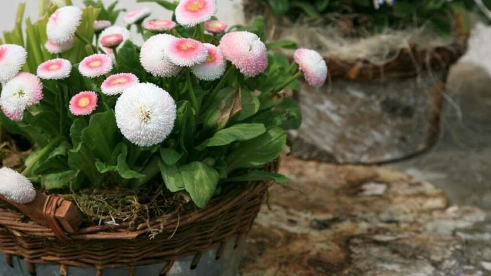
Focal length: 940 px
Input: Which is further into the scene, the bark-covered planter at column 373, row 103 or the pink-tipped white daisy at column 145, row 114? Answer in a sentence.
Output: For the bark-covered planter at column 373, row 103 versus the pink-tipped white daisy at column 145, row 114, the deeper object is the bark-covered planter.
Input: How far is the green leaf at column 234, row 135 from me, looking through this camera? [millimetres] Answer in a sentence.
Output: The green leaf at column 234, row 135 is at a depth of 633 millimeters.
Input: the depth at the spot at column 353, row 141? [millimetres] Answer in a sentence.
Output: The camera sees the spot at column 353, row 141 at a depth of 1032 millimeters.
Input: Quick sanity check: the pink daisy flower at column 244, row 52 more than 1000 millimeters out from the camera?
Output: no
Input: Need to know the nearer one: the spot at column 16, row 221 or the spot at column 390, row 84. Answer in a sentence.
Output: In the comparison between the spot at column 16, row 221 and the spot at column 390, row 84, the closer to the camera is the spot at column 16, row 221.
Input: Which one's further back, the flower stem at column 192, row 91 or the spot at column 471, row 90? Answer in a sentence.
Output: Of the flower stem at column 192, row 91 and the spot at column 471, row 90, the more distant from the viewpoint is the spot at column 471, row 90.
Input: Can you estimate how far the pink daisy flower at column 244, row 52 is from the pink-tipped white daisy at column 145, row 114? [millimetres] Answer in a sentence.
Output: The distance from the pink-tipped white daisy at column 145, row 114 to the pink daisy flower at column 244, row 52 is 87 millimeters.
